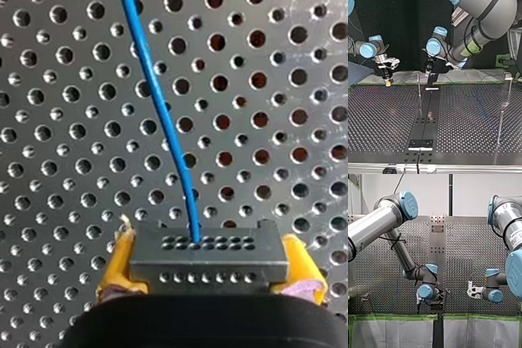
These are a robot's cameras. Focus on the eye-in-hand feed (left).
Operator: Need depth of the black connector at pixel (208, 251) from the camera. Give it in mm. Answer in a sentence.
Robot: Relative to the camera, the black connector at pixel (208, 251) sits at a depth of 112 millimeters.
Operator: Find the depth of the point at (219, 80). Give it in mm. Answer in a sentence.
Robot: In this image, the depth of the point at (219, 80) is roughly 231 millimeters.
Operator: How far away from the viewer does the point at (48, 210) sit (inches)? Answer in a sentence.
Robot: The camera is separated from the point at (48, 210) by 10.3 inches.
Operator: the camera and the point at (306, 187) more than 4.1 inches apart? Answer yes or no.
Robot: Yes
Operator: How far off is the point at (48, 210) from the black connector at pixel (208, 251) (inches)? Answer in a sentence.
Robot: The distance from the black connector at pixel (208, 251) to the point at (48, 210) is 6.8 inches.
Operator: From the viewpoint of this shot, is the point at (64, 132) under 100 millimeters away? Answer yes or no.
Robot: No
